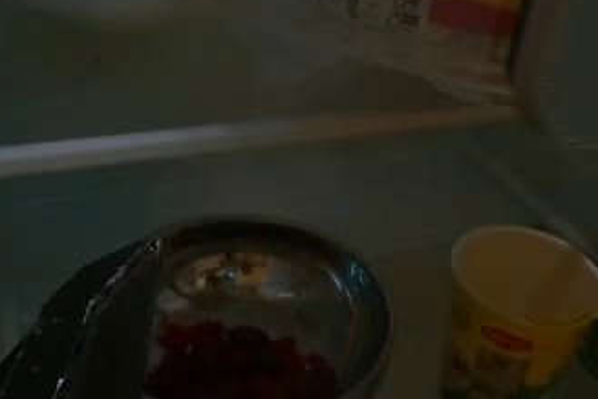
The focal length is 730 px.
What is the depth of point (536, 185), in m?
0.59
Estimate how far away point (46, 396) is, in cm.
7.1
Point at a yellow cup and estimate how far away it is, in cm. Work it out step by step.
Position in the image: (522, 321)
Opposite edges: (450, 324), (583, 337)
Size in the image = √((583 − 450)² + (337 − 324)²) = 134 px
True size ≈ 7.0 cm
Depth = focal length × true size / size in the image = 730 × 7.0 / 134 = 38.1 cm
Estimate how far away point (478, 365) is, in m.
0.40
